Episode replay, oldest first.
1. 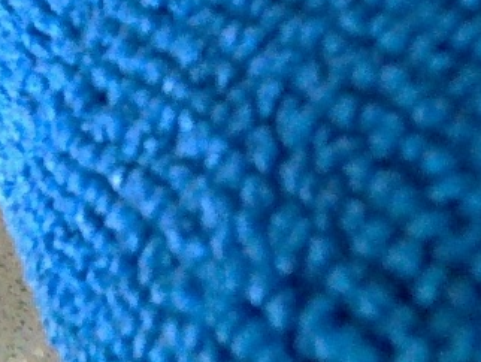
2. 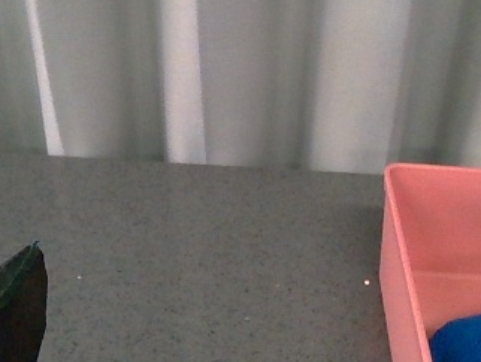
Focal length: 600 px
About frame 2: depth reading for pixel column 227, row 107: 63 centimeters
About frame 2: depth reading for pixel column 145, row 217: 58 centimeters
